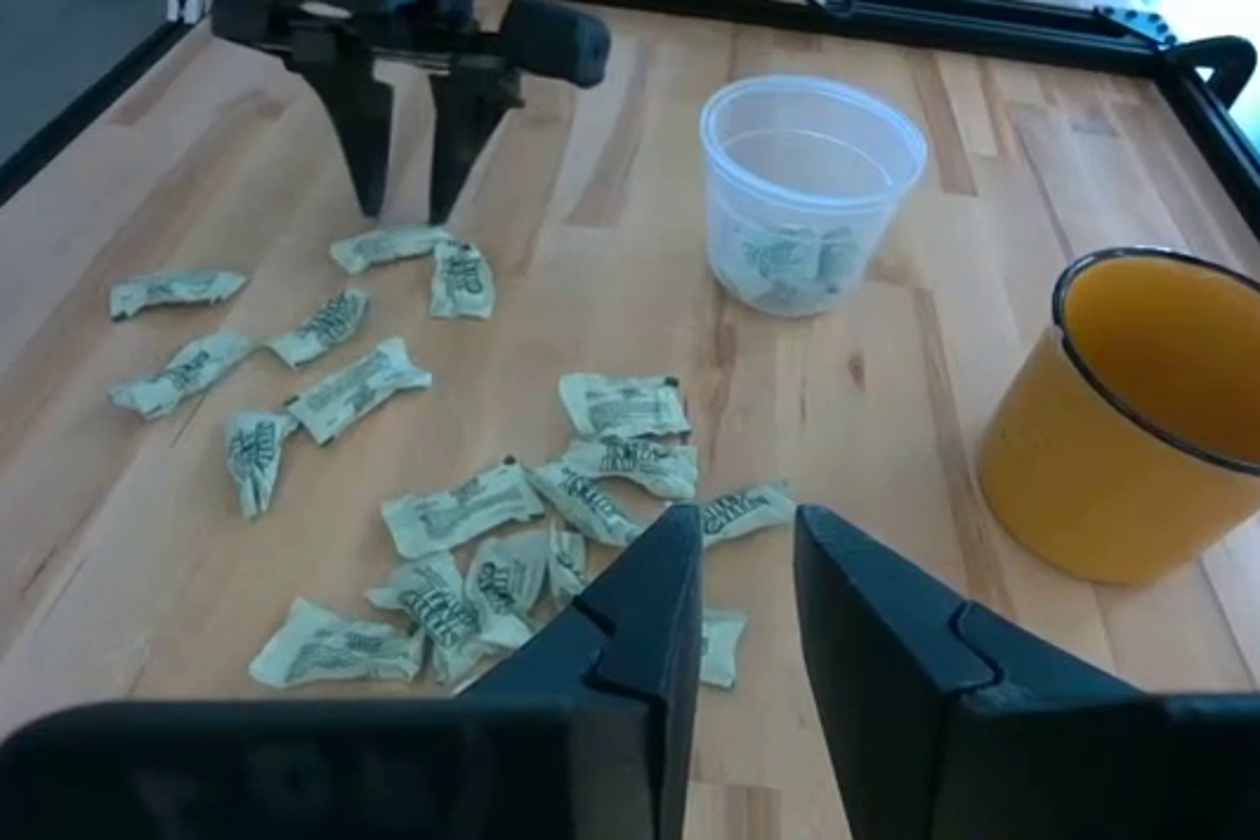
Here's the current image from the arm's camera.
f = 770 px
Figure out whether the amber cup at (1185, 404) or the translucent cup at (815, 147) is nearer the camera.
The amber cup is the nearer one.
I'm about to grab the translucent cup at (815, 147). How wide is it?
It measures about 8.8 cm.
